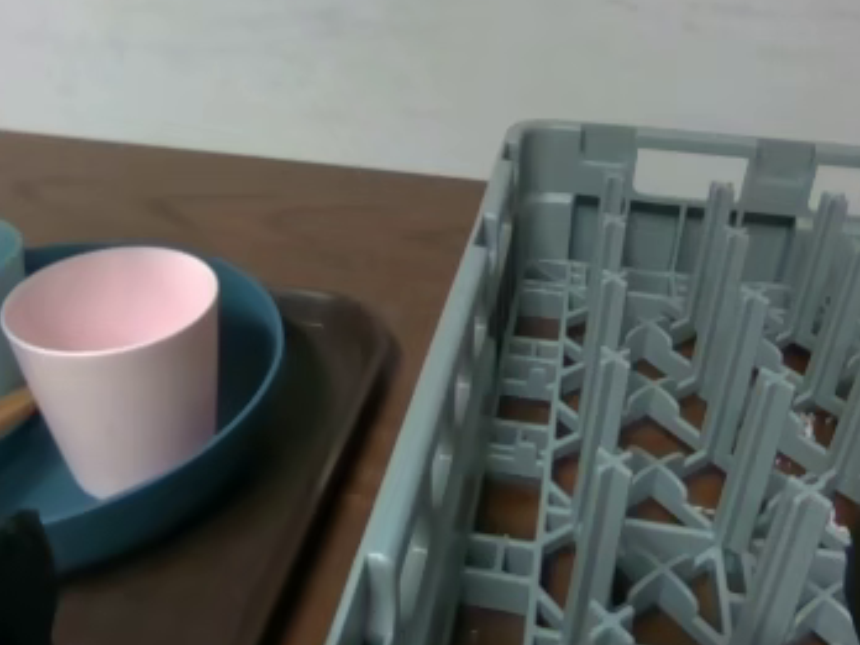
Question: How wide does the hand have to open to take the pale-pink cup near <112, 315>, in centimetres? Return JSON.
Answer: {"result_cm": 6.7}

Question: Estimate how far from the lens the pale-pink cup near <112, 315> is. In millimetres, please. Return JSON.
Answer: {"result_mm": 324}

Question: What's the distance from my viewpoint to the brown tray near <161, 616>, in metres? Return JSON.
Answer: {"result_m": 0.283}

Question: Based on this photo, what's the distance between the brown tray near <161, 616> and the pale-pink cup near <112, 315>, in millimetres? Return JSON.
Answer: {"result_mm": 118}

